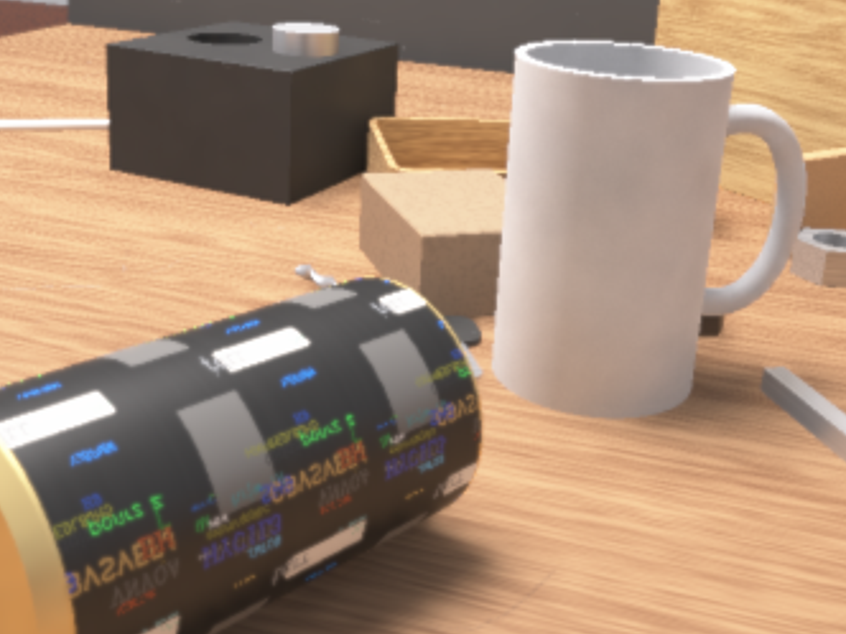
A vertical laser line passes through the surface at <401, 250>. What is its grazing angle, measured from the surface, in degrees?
0°
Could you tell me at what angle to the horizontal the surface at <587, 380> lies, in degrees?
90°
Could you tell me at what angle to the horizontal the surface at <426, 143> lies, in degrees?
90°
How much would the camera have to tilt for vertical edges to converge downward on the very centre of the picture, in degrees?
67°
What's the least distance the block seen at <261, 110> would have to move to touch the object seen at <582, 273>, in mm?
186 mm
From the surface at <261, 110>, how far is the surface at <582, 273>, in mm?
257 mm
